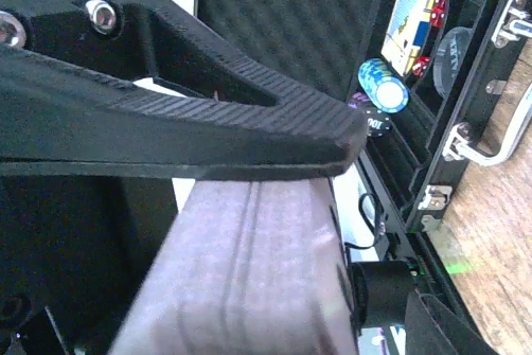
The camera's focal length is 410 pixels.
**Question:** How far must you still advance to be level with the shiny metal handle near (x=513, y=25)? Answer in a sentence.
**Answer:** The approach-axis offset between the TCP and the shiny metal handle near (x=513, y=25) is 21.2 centimeters.

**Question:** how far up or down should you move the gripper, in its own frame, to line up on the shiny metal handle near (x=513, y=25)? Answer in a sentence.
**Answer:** The gripper's vertical error to the shiny metal handle near (x=513, y=25), expressed in its own frame, is 4.2 centimeters up.

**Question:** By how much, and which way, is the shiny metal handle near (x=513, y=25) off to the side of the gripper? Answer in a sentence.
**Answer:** Laterally, the shiny metal handle near (x=513, y=25) lies away from the gripper tips by 12.0 centimeters right.

